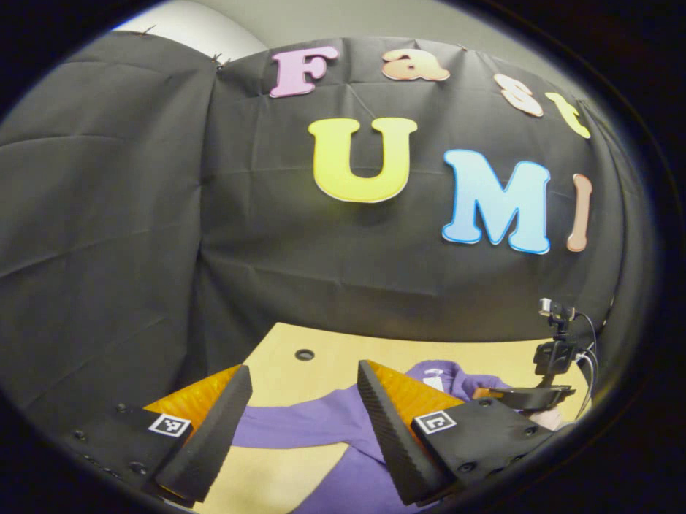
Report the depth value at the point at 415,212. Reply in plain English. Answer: 0.672m or so.
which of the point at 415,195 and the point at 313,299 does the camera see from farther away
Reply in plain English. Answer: The point at 313,299 is further away.
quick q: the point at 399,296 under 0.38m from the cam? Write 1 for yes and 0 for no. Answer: 0
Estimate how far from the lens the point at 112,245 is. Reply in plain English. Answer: Roughly 0.478m.
